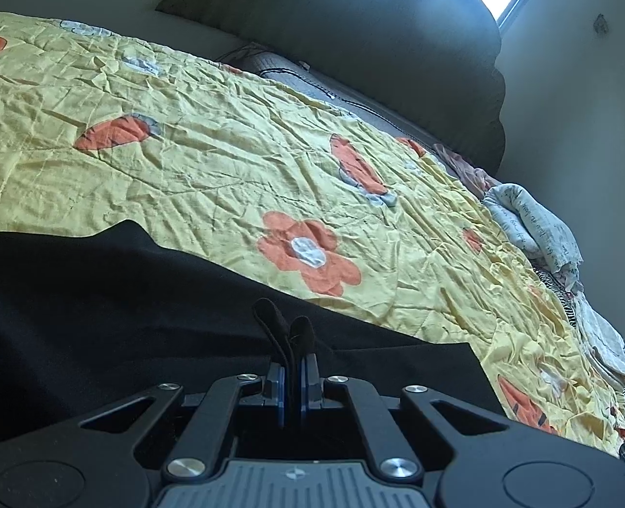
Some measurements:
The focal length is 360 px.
Judging by eye, the yellow flowered bedspread near (201, 156) is 328 mm from the camera.
Depth-wise, of the spot at (138, 478) and the dark padded headboard near (371, 49), the nearer is the spot at (138, 478).
Straight-line distance, the dark padded headboard near (371, 49) to the spot at (167, 272): 1532 mm.
The distance from the camera to the spot at (167, 272) is 175 mm.
The spot at (122, 324) appears at a camera distance of 153 mm.
Judging by eye, the spot at (535, 63) is 1681 mm from the camera.
The estimated depth of the spot at (248, 184) from the camera is 339 mm.
